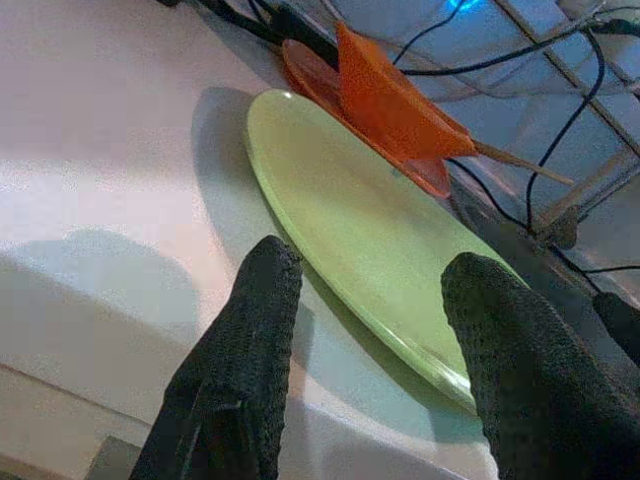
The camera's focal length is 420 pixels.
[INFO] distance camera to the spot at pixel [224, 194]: 6.7 inches
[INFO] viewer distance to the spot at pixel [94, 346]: 4.1 inches
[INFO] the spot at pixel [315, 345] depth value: 5.2 inches
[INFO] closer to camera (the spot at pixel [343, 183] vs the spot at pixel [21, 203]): the spot at pixel [21, 203]
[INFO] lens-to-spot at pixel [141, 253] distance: 4.8 inches
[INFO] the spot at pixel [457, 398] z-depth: 4.9 inches
